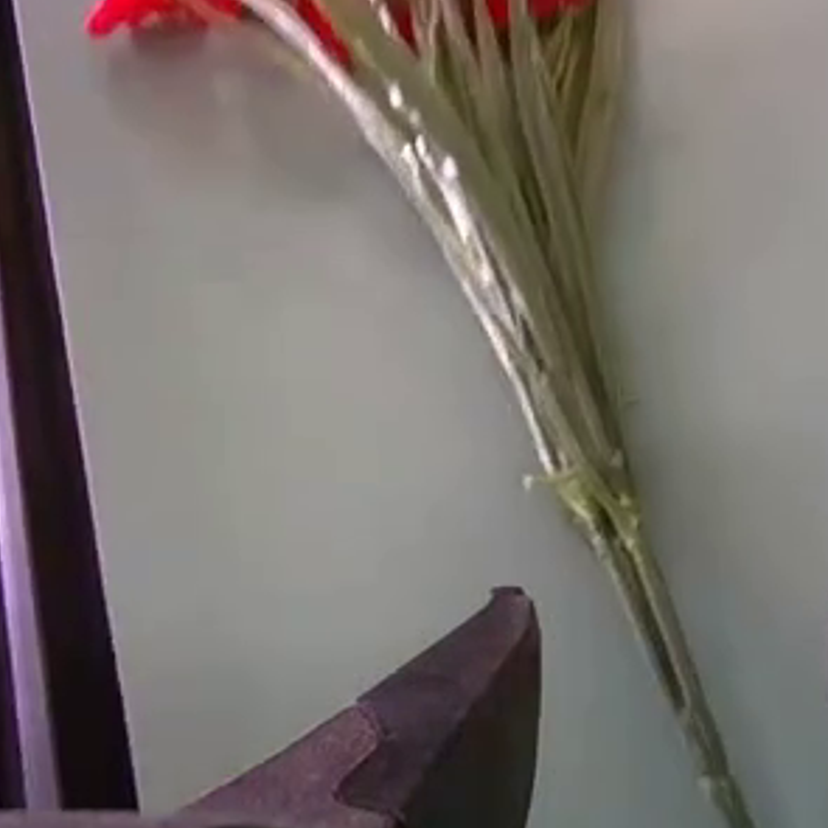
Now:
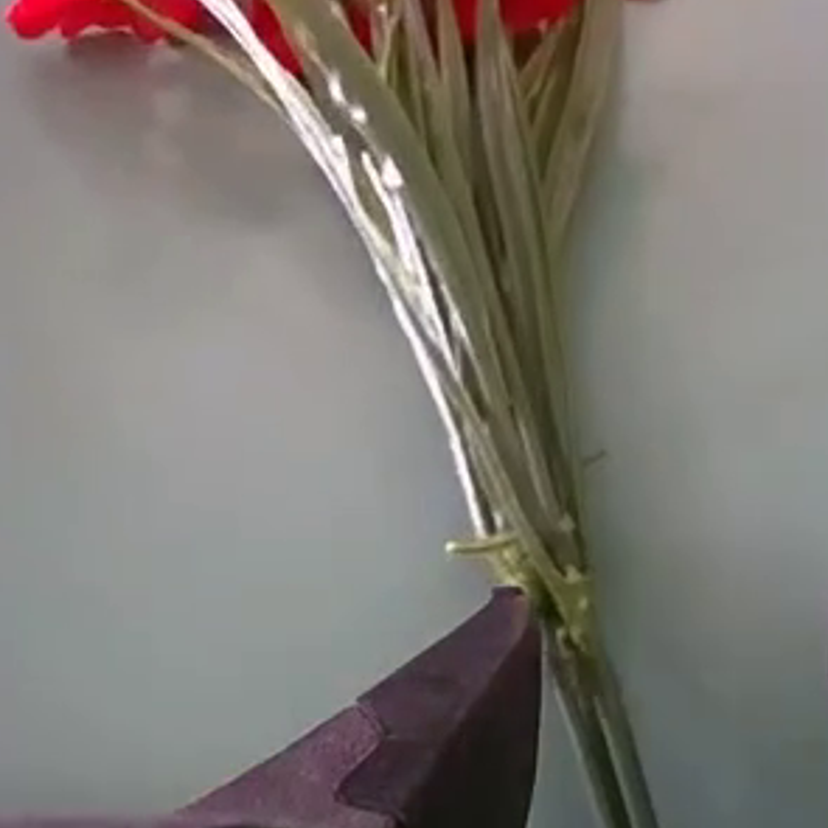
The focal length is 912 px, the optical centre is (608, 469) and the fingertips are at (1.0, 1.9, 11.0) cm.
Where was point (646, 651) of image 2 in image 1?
[686, 555]
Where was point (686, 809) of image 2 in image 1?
[728, 674]
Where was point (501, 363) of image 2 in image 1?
[555, 331]
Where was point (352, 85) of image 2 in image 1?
[408, 92]
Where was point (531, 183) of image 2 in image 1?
[566, 161]
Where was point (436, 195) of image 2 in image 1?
[488, 186]
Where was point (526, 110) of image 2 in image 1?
[554, 89]
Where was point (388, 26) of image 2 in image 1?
[430, 27]
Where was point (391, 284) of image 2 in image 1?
[457, 266]
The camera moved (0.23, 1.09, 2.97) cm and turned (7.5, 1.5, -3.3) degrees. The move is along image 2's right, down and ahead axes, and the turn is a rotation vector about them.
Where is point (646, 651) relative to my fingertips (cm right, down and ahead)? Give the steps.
Same point in image 1: (686, 555)
Lens distortion: small
Corrected for the turn = (686, 555) rotated by (-7.5, -1.5, 3.3) degrees = (655, 681)
Shift in y = 681 - 651 = 30 px
Pixels from centre = 681 - 469 = 212 px
Depth = (focal length × move down - pixels from centre × move ahead) / shift = (912 × 1.09 - 212 × 2.97) / 30 = (994.08 - 629.64) / 30 = 364.44 / 30 = 12.1 cm
Right of the camera = (x - centre x) × depth / focal length = (646 - 608) × 12.1 / 912 = 0.5 cm
Down from the camera = (y - centre y) × depth / focal length = (651 - 469) × 12.1 / 912 = 2.4 cm
Offset = (right, down, depth) - fingertips = (0.5, 2.4, 12.1) - (1.0, 1.9, 11.0) = (-0.5, 0.5, 1.1) cm
Between the fingers? maybe
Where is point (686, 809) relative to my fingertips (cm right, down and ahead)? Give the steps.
Same point in image 1: (728, 674)
Lens distortion: small
Corrected for the turn = (728, 674) rotated by (-7.5, -1.5, 3.3) degrees = (692, 809)
Shift in x = 692 - 686 = 6 px, too small to triangulate
Depth ≈ 10.7 cm
Right of the camera = (x - centre x) × depth / focal length = (686 - 608) × 10.7 / 912 = 0.9 cm
Down from the camera = (y - centre y) × depth / focal length = (809 - 469) × 10.7 / 912 = 4.0 cm
Offset = (right, down, depth) - fingertips = (0.9, 4.0, 10.7) - (1.0, 1.9, 11.0) = (-0.1, 2.1, -0.3) cm
Between the fingers? no
